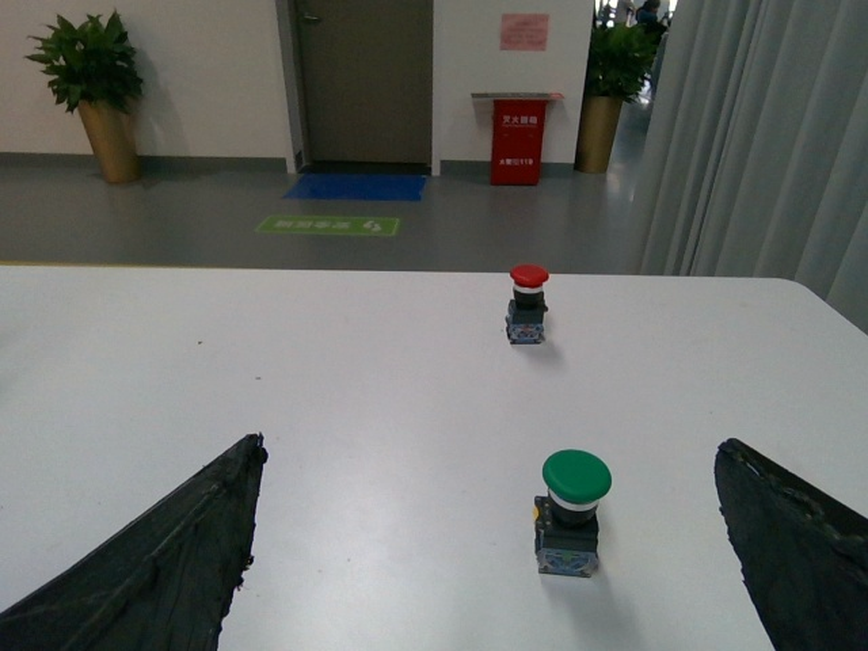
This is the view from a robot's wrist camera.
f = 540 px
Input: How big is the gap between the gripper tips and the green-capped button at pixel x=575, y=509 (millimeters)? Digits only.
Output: 216
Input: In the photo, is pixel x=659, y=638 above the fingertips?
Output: no
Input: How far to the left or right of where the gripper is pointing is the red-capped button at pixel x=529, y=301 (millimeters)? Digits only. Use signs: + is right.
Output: 83
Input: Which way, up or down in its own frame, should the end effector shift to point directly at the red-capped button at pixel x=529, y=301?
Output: down
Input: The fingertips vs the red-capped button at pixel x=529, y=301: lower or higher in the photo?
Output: lower
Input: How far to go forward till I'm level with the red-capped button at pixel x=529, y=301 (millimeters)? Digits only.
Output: 398
